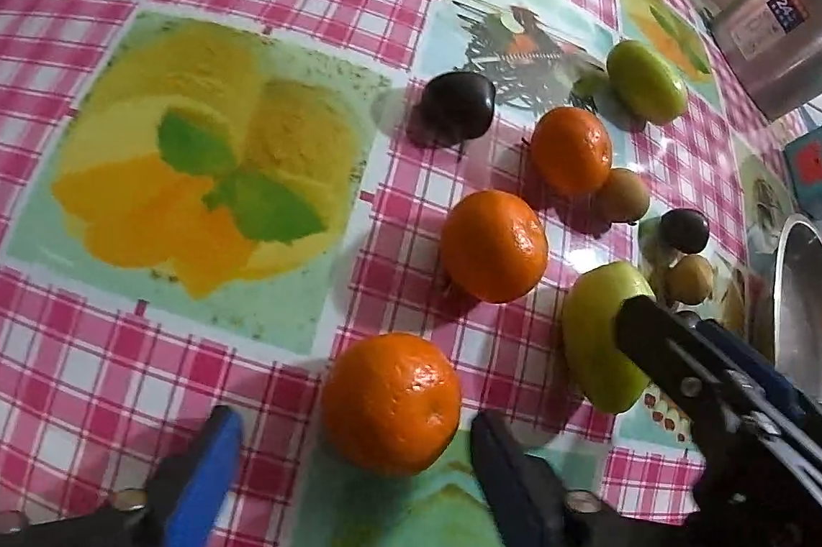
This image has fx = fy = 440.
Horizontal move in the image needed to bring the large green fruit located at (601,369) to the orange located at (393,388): left.
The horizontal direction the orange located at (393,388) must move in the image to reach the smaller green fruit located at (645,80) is right.
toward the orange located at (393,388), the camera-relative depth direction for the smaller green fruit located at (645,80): closer
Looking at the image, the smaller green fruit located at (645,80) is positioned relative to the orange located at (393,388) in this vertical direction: up.
